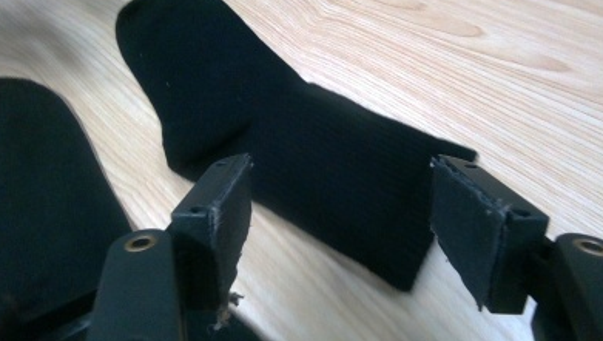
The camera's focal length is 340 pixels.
Prompt: Find the distance between the spot at <36, 127> and the camera. (Unit: meters) Number only.
Response: 0.203

Prompt: what depth is the spot at <213, 226> at
(Unit: meters) Number only.
Response: 0.071

Prompt: Quick one: depth of the spot at <424, 71> (meters)? Number only.
Response: 0.190

Prompt: How far away does the spot at <282, 193> sit from the point where this was shot (meters)? Number only.
Response: 0.162

Prompt: By what amount is the spot at <336, 62> deeper than the spot at <301, 141> (meters)? Number only.
Response: 0.028

Prompt: How far does the spot at <452, 303> lie from the point of view of this shot (meters)? Number only.
Response: 0.131

